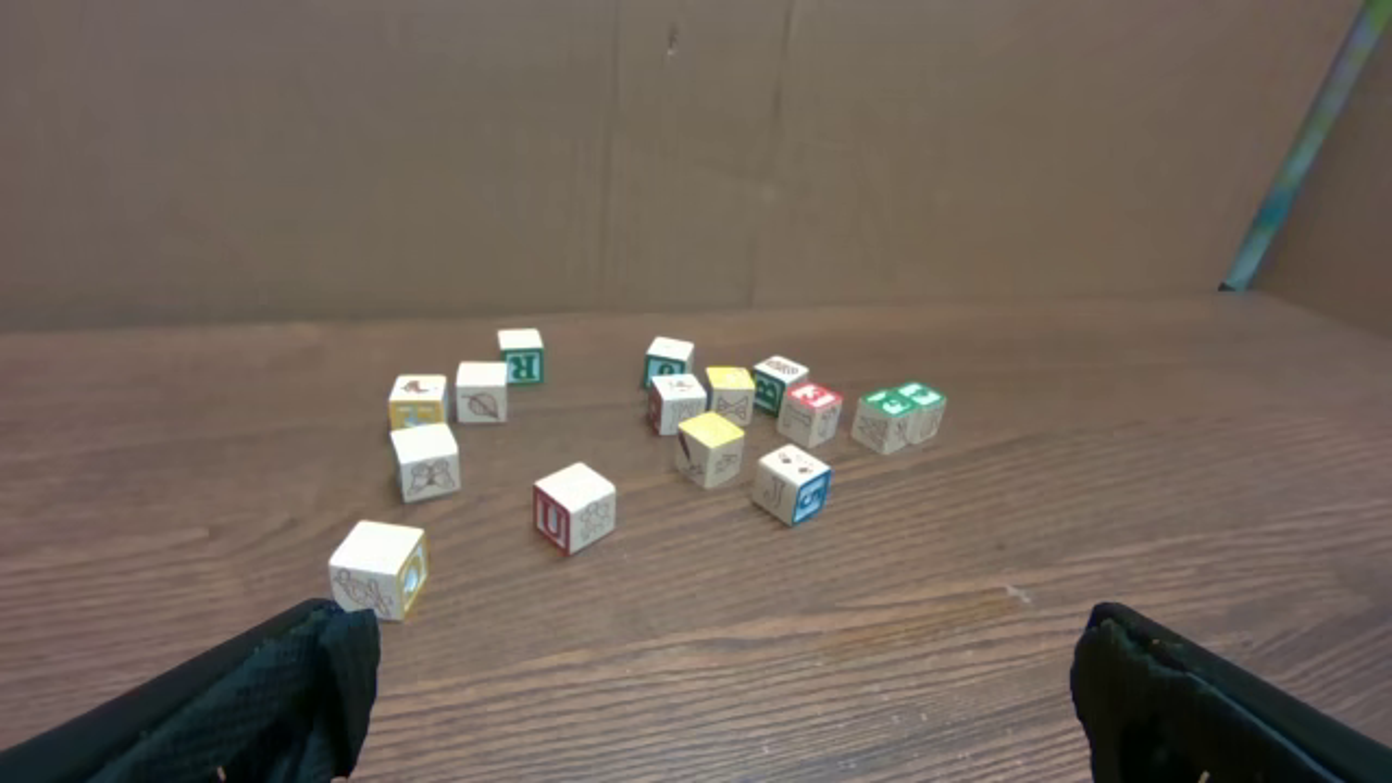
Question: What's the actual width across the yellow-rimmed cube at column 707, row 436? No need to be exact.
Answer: 0.04 m

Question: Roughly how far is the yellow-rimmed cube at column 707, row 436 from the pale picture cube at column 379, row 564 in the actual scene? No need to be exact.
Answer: 0.19 m

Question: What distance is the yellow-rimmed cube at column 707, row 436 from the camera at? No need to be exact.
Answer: 0.42 m

